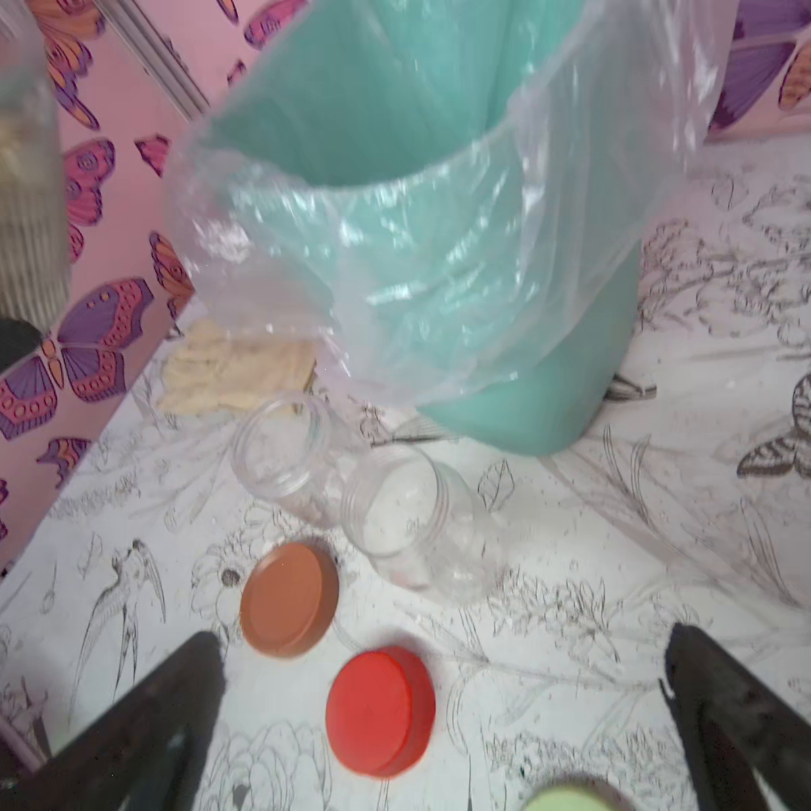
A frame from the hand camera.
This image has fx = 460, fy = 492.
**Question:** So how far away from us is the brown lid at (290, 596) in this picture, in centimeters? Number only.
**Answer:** 37.0

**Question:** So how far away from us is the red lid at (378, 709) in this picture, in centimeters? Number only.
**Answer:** 29.5

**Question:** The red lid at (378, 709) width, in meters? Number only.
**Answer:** 0.072

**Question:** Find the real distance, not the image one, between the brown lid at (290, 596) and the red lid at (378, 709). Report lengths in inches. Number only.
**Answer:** 4.6

